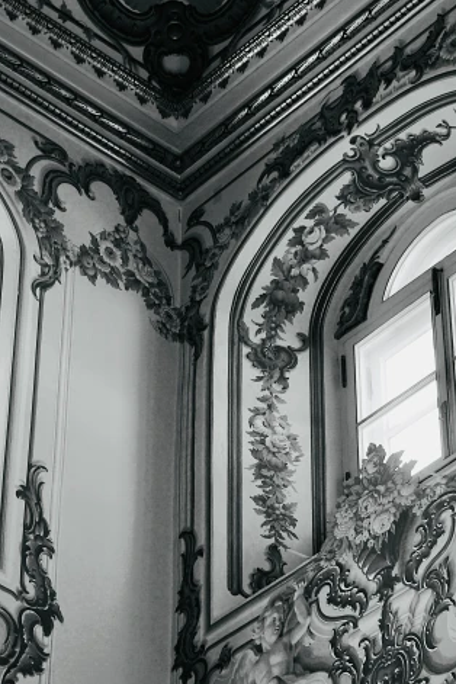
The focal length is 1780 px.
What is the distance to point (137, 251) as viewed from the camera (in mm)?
7491

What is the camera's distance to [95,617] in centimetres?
641

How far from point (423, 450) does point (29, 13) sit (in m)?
2.64

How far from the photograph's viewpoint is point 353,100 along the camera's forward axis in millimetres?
7258

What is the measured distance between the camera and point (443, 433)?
643cm

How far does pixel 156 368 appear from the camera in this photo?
7.25 meters

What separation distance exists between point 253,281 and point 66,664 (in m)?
1.91

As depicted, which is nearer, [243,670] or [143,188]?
[243,670]

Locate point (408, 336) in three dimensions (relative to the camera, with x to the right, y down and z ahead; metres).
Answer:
(0.71, -0.02, 7.00)

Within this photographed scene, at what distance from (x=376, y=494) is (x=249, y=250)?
1643 mm

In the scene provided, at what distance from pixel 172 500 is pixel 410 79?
1907 mm

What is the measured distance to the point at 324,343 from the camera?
24.0 ft

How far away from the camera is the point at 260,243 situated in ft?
24.2

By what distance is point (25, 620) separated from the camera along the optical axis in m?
6.18

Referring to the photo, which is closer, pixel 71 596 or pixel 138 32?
pixel 71 596

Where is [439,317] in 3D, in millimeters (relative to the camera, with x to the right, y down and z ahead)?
(803, -94, 6774)

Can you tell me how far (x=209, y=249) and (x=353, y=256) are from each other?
24.9 inches

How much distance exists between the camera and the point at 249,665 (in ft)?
20.5

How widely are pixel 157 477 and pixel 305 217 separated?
1.25 m

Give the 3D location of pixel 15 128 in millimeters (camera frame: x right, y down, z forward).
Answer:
(-889, -892, 7430)
